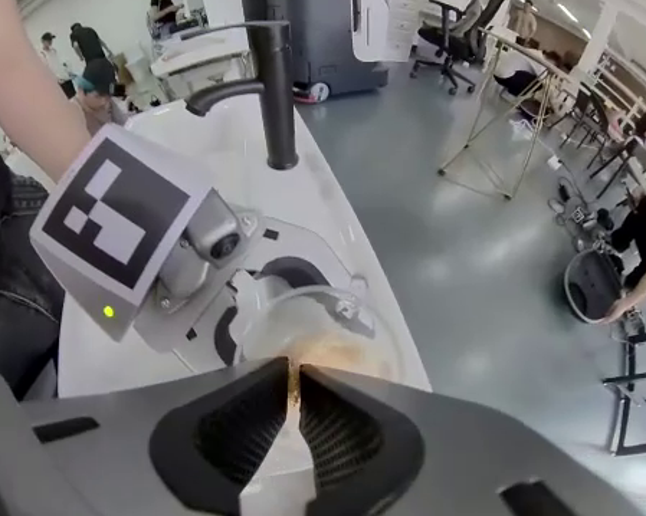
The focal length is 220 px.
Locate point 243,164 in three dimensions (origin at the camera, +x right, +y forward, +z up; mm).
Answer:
(-116, 293, 141)

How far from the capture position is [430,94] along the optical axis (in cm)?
145.6

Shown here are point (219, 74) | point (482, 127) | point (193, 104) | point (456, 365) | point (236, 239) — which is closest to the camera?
point (236, 239)

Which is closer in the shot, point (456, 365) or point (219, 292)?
point (219, 292)

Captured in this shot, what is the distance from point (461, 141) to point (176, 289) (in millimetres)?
1623

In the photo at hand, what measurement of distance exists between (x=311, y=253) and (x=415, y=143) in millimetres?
1298

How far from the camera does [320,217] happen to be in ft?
0.821

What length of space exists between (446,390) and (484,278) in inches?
17.84

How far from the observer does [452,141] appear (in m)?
1.161

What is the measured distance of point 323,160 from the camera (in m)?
0.289

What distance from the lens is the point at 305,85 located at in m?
1.127

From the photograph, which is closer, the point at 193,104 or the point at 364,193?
the point at 193,104

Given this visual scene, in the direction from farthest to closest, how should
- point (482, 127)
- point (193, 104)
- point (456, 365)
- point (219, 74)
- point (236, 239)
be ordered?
1. point (482, 127)
2. point (219, 74)
3. point (456, 365)
4. point (193, 104)
5. point (236, 239)

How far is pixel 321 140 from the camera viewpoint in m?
1.100

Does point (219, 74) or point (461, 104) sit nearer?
point (219, 74)

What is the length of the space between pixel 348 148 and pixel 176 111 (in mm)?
884

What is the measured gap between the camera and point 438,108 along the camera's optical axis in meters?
1.348

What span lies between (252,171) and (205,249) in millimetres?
225

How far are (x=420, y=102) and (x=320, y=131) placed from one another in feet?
2.986

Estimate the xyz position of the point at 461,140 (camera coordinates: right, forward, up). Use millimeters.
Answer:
(898, 1177, 736)

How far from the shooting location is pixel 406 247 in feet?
2.731

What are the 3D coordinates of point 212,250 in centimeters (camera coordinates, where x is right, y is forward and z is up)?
(-5.7, 10.2, 0.3)

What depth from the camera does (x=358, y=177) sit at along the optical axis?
0.984 meters
